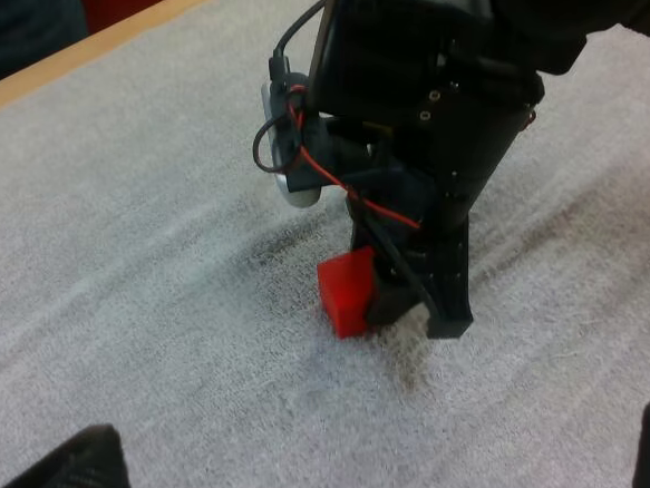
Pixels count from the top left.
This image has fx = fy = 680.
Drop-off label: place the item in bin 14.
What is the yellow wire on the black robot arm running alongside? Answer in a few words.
The wire is red, not yellow; it runs along the arm's black parts.
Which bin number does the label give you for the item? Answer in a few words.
Bin 14
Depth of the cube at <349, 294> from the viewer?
around 16.5 inches
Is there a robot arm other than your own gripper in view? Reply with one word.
Yes
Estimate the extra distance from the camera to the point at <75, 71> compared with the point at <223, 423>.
around 10.1 inches
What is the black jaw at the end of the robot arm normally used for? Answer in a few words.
Gripping and holding objects
